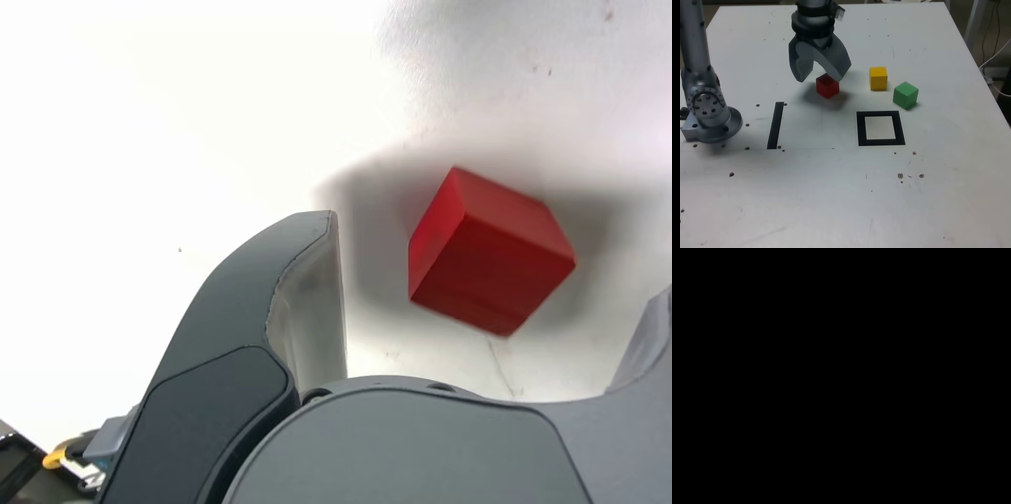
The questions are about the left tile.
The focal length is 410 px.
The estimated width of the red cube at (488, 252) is 5.5 centimeters.
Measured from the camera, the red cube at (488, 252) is 12.8 centimeters away.
